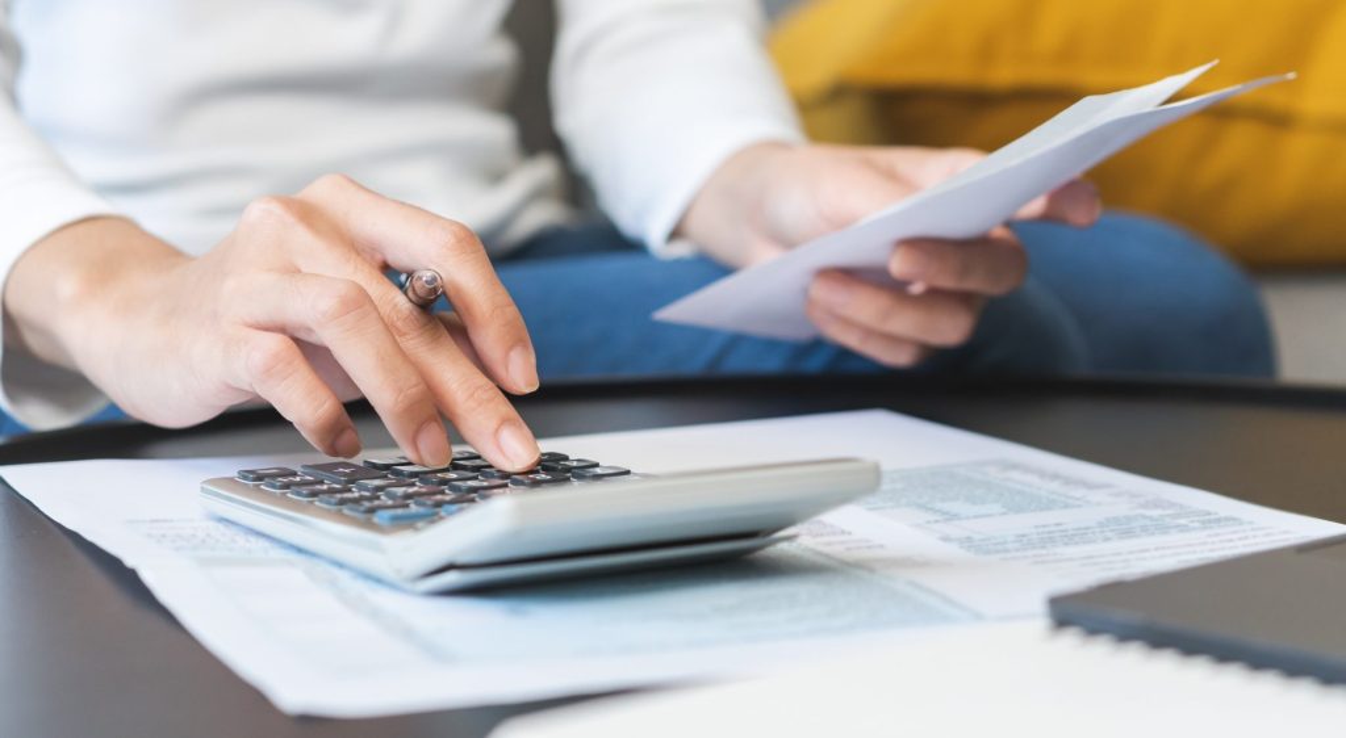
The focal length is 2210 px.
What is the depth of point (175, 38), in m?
1.055
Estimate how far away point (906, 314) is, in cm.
90.5
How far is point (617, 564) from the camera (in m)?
0.573
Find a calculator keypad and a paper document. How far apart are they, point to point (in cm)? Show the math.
Calculator keypad: pixel (421, 485), depth: about 62.3 cm
Paper document: pixel (945, 208), depth: about 76.2 cm
Gap across the image: about 18.8 cm
Depth gap = 76.2 - 62.3 = 13.9 cm
Distance = sqrt(gap across the image^2 + depth gap^2) = sqrt(18.8^2 + 13.9^2) = 23.4 cm
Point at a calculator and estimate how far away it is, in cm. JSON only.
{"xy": [529, 515], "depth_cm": 53.4}
